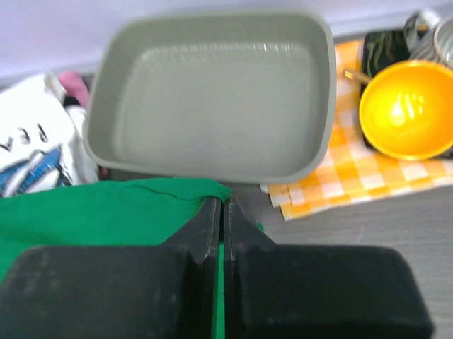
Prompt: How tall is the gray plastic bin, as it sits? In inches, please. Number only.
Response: 2.8

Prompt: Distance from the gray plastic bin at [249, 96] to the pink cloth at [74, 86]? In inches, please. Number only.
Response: 11.8

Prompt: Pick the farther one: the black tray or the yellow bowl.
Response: black tray

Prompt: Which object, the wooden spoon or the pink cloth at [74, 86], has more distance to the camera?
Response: pink cloth

